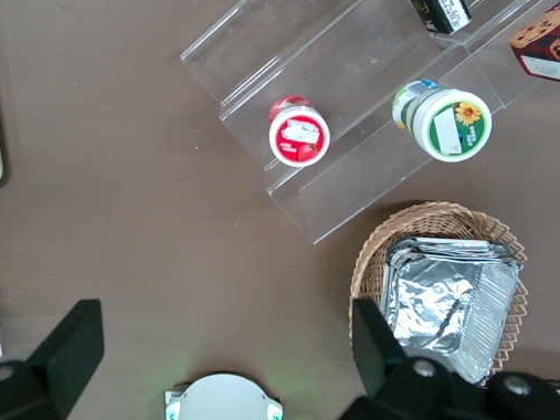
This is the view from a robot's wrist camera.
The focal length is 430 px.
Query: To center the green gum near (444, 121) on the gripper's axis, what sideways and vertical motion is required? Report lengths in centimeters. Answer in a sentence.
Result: It's 15.2 centimetres right and 5.7 centimetres up.
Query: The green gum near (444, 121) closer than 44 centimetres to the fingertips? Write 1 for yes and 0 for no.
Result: 1
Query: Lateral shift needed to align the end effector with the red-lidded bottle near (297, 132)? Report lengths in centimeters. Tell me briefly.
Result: Approximately 4.6 centimetres right.
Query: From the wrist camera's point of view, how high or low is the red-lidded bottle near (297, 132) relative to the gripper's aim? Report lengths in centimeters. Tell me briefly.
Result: Roughly 4.4 centimetres up.
